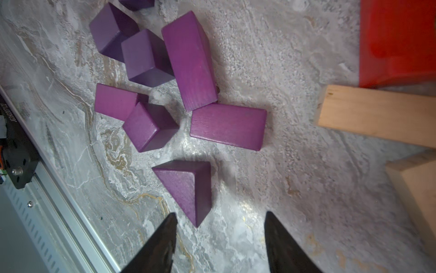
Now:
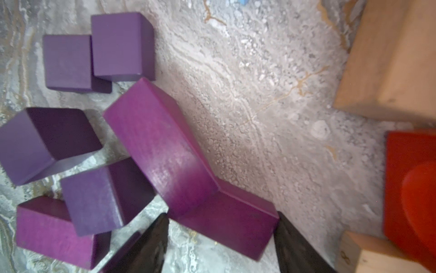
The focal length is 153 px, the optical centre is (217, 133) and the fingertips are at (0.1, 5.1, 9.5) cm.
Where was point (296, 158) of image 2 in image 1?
[280, 31]
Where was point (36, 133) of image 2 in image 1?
[115, 21]
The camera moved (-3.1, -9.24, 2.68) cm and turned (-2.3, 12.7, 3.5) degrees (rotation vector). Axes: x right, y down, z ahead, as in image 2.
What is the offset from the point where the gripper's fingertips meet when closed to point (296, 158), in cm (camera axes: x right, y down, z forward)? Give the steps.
Match in image 1: (280, 31)
Lens distortion: small, but non-square pixels can throw off triangulation
Estimated depth ≈ 9.3 cm
Right of the camera = (x - centre x) × depth / focal length = (296 - 217) × 9.3 / 153 = 4.8 cm
Down from the camera = (y - centre y) × depth / focal length = (158 - 133) × 9.3 / 153 = 1.5 cm
Offset = (right, down, depth) - fingertips = (4.8, 1.5, 9.3) - (0.1, 5.1, 9.5) = (4.7, -3.6, -0.2) cm
If I closed now, would that point be between the fingertips? no
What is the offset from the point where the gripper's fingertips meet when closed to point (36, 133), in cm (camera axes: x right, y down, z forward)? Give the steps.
Match in image 1: (115, 21)
Lens distortion: small, but non-square pixels can throw off triangulation
Estimated depth ≈ 7.7 cm
Right of the camera = (x - centre x) × depth / focal length = (36 - 217) × 7.7 / 153 = -9.1 cm
Down from the camera = (y - centre y) × depth / focal length = (133 - 133) × 7.7 / 153 = 0.0 cm
Offset = (right, down, depth) - fingertips = (-9.1, 0.0, 7.7) - (0.1, 5.1, 9.5) = (-9.2, -5.1, -1.8) cm
If I closed now, would that point be between the fingertips? no
